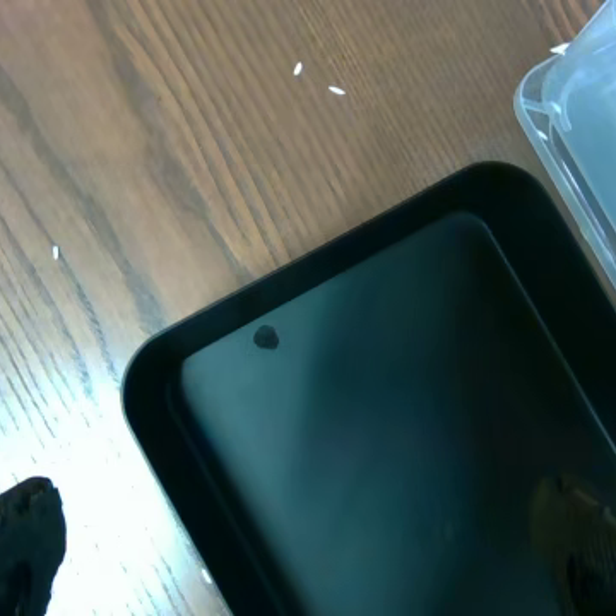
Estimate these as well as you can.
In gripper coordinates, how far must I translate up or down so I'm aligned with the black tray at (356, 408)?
down 7.9 cm
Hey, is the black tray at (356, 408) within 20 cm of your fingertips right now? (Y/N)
Y
